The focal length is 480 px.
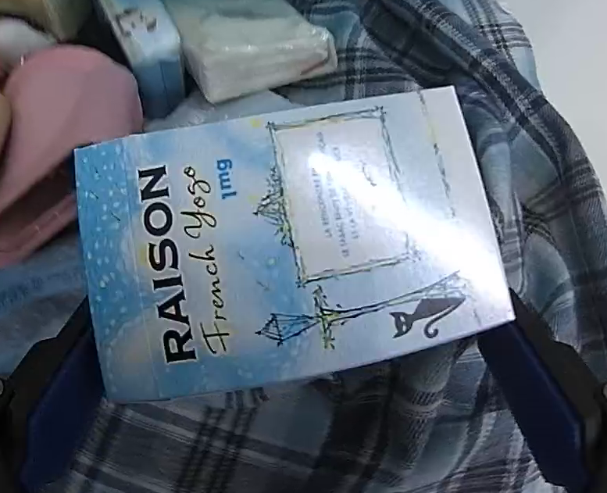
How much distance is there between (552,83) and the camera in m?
0.249

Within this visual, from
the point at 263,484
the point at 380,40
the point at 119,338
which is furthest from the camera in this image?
the point at 380,40

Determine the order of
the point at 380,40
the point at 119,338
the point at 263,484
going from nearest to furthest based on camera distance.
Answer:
1. the point at 119,338
2. the point at 263,484
3. the point at 380,40

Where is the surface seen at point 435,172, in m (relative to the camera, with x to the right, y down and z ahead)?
(0.028, -0.015, 0.099)

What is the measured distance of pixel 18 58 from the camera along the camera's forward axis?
0.165m

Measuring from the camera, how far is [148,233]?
0.093m

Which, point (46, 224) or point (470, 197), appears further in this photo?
point (46, 224)

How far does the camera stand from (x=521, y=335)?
0.305ft

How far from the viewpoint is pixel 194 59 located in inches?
6.42

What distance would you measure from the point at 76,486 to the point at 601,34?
404 millimetres

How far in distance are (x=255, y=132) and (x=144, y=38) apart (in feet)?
0.323

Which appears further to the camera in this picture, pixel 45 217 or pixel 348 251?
pixel 45 217

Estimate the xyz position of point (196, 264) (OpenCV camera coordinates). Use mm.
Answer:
(-21, 4, 93)

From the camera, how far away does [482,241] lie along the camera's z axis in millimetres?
98

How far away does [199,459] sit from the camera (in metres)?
0.157

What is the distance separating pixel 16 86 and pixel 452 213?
144 millimetres

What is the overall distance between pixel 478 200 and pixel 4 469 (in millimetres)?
103

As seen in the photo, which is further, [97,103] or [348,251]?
[97,103]

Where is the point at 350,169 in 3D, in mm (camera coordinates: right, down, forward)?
(10, -16, 97)

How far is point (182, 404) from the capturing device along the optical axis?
0.531ft

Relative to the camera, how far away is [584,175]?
169mm

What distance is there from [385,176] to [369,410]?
8.7 centimetres

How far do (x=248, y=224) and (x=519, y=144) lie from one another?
0.436 ft
